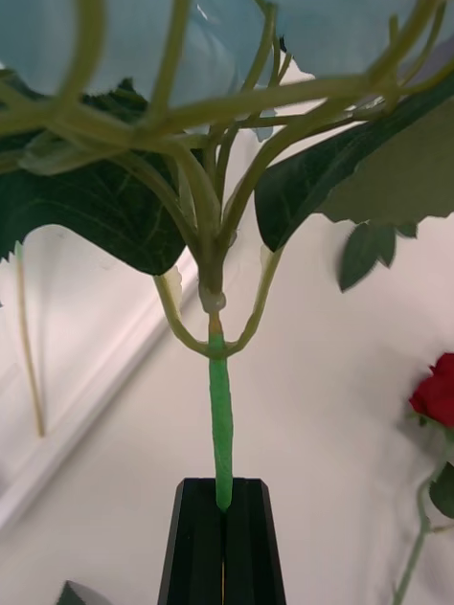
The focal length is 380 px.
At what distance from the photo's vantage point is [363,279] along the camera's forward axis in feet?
1.266

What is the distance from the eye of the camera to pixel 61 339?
1.009ft

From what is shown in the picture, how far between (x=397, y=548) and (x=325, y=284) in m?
0.246

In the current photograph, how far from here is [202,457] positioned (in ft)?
1.035

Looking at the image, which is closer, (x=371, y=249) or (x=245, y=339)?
(x=245, y=339)

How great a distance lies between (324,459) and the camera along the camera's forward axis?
335mm

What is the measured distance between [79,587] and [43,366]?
0.548 ft

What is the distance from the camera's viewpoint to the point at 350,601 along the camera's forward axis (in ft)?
1.019

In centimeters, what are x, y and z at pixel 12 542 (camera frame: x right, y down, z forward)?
(-15.9, 17.8, 27.5)

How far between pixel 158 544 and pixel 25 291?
23.1 centimetres

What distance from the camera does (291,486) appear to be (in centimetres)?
32.3

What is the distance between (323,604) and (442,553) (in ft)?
0.398

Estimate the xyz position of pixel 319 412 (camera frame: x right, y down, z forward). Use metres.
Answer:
(0.085, 0.101, 0.344)

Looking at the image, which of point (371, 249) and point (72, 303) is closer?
point (72, 303)

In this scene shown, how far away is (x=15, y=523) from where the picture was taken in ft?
0.913

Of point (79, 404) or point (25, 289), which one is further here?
point (25, 289)

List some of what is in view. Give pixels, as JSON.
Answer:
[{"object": "blue flower", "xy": [238, 53]}]

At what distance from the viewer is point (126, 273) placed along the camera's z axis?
12.99 inches
